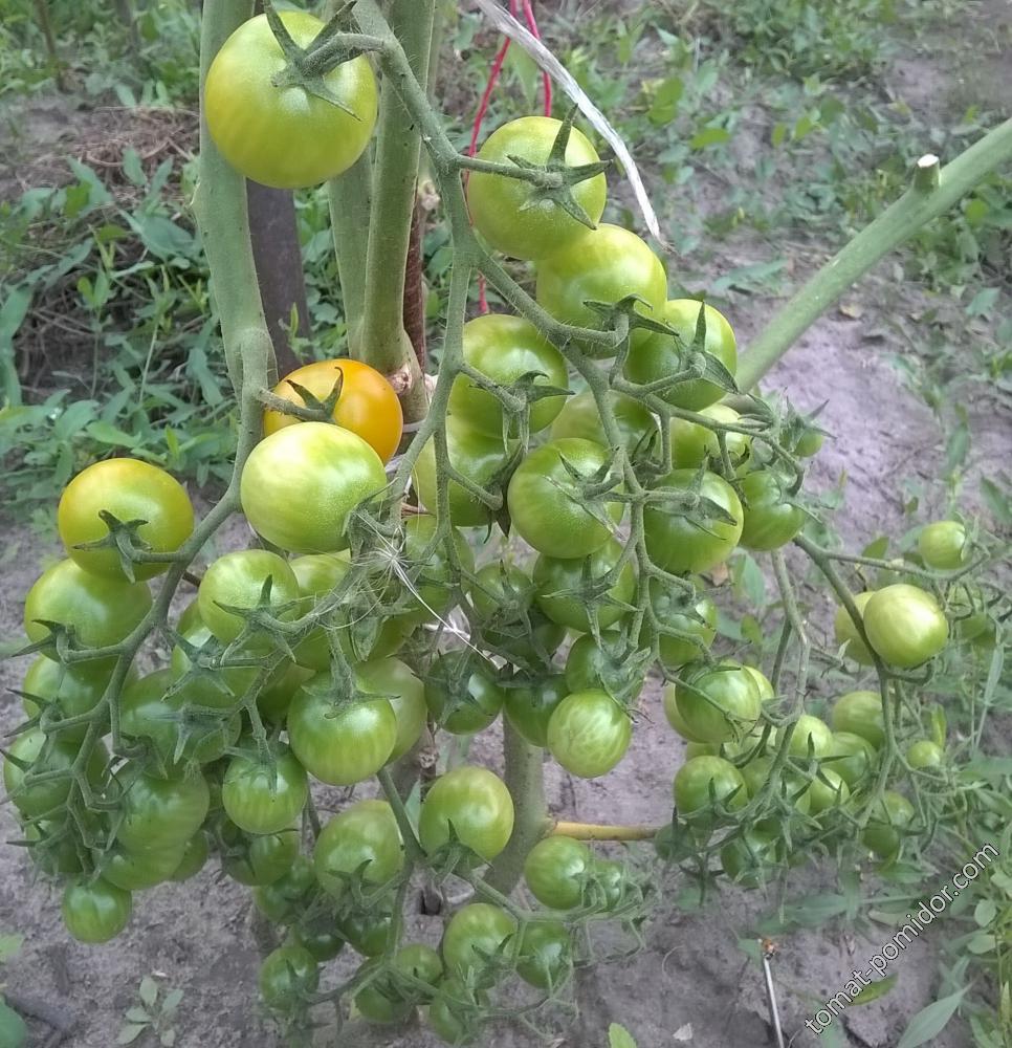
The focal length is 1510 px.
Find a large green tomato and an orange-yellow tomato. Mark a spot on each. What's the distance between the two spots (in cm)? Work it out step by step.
Large green tomato: pixel (286, 111), depth ≈ 31.8 cm
Orange-yellow tomato: pixel (352, 404), depth ≈ 36.3 cm
Difference in the image plane ≈ 5.9 cm
Depth difference = 36.3 - 31.8 = 4.5 cm
Distance = sqrt(difference in the image plane^2 + depth difference^2) = sqrt(5.9^2 + 4.5^2) = 7.4 cm
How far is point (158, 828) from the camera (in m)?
0.374
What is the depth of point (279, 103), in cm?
31.7
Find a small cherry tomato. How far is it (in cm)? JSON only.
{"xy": [522, 199], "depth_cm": 33.6}
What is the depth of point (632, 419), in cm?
37.6
